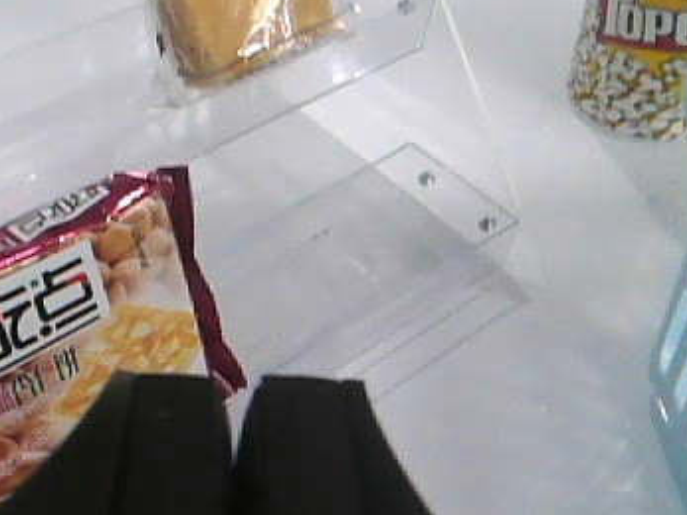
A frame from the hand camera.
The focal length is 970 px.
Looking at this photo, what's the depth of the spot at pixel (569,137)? 60.6 centimetres
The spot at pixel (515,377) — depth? 47.9 centimetres
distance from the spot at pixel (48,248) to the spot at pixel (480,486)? 21.7 centimetres
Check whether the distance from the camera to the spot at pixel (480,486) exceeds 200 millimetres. yes
